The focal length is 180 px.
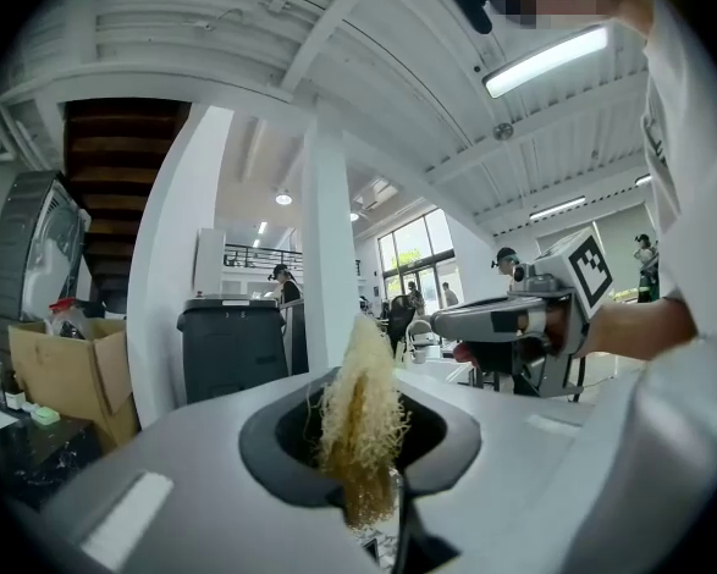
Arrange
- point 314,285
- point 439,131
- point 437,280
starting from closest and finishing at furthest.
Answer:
point 314,285, point 439,131, point 437,280

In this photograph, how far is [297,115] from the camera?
1019 millimetres

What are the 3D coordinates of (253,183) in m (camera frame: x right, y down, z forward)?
(-2.335, -2.280, 3.426)

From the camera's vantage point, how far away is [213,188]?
1.972 m

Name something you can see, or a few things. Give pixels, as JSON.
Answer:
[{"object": "scrubber", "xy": [360, 417]}]

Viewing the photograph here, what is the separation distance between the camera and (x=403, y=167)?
171.8cm

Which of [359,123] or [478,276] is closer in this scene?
[359,123]

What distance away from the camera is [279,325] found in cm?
101.9

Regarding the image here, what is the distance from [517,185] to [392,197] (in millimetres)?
3082

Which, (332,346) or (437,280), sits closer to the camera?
(332,346)

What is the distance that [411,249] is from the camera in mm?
5634

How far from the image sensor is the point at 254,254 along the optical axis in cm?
522.1

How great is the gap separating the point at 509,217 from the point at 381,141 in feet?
11.924

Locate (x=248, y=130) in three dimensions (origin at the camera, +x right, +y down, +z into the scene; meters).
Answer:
(-1.806, -2.558, 2.165)

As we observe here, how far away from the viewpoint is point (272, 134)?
2.387 m

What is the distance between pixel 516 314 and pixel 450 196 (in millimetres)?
3028

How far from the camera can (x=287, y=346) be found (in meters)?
1.370

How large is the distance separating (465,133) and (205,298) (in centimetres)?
268.1
